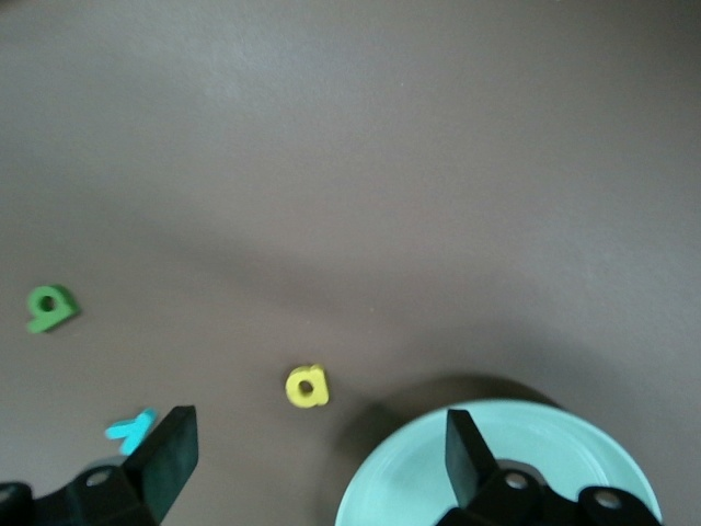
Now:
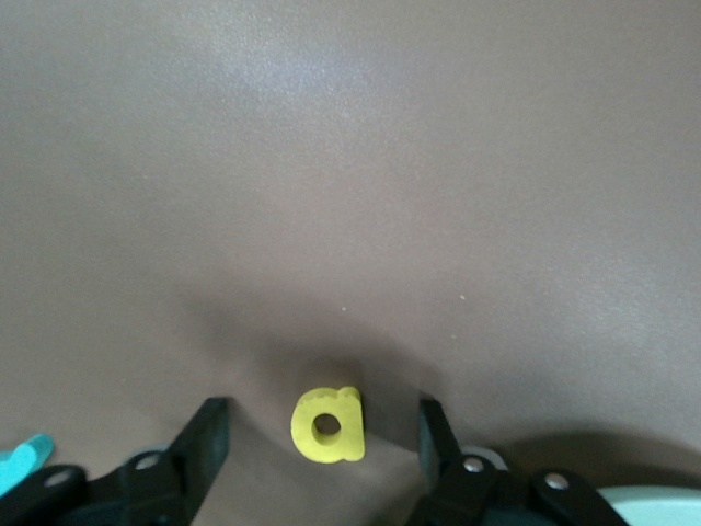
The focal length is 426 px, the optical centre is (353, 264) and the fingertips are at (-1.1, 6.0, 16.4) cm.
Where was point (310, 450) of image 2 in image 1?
[297, 401]
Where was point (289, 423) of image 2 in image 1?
[284, 387]
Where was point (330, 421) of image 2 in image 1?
[307, 384]
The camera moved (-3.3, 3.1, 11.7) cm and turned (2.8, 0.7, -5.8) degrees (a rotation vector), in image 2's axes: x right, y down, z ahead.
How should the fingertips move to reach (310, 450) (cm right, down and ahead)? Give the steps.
In image 1: (297, 401)
Lens distortion: small
Without the rotation = (297, 401) rotated by (-2.8, -0.7, 5.8) degrees = (276, 418)
Disparity in x = 276 - 310 = -34 px
Pixels from centre = 276 - 353 = -77 px
Depth = (focal length * move right - pixels from centre * move ahead) / disparity = (426 * (-3.3) - (-77) * 11.7) / (-34) = (-1405.8 - (-900.9)) / (-34) = -504.9 / (-34) = 14.8 cm
Right of the camera = (x - centre x) * depth / focal length = (310 - 353) * 14.8 / 426 = -1.5 cm
Down from the camera = (y - centre y) * depth / focal length = (450 - 264) * 14.8 / 426 = 6.5 cm
Offset = (right, down, depth) - fingertips = (-1.5, 6.5, 14.8) - (-1.1, 6.0, 16.4) = (-0.4, 0.5, -1.6) cm
Between the fingers? yes
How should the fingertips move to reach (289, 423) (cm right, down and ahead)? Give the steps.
In image 1: (284, 387)
Lens distortion: small
Without the rotation = (284, 387) rotated by (-2.8, -0.7, 5.8) degrees = (264, 402)
Disparity in x = 264 - 289 = -25 px
Pixels from centre = 264 - 353 = -89 px
Depth = (focal length * move right - pixels from centre * move ahead) / disparity = (426 * (-3.3) - (-89) * 11.7) / (-25) = (-1405.8 - (-1041.3)) / (-25) = -364.5 / (-25) = 14.6 cm
Right of the camera = (x - centre x) * depth / focal length = (289 - 353) * 14.6 / 426 = -2.2 cm
Down from the camera = (y - centre y) * depth / focal length = (423 - 264) * 14.6 / 426 = 5.4 cm
Offset = (right, down, depth) - fingertips = (-2.2, 5.4, 14.6) - (-1.1, 6.0, 16.4) = (-1.1, -0.6, -1.8) cm
Between the fingers? yes
